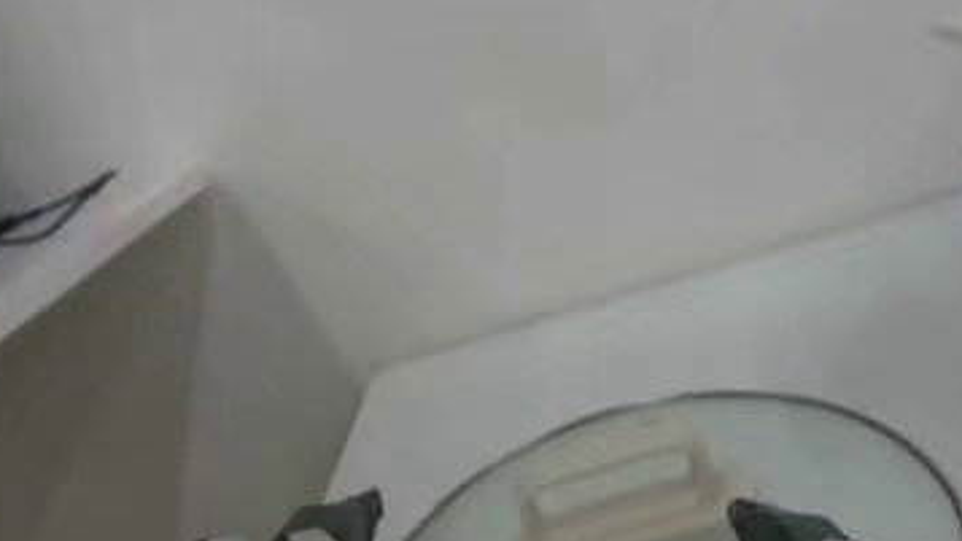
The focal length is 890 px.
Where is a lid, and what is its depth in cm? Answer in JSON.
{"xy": [588, 515], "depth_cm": 40.4}
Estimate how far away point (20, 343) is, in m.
0.727
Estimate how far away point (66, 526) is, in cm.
80.1
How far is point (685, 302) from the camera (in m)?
0.644
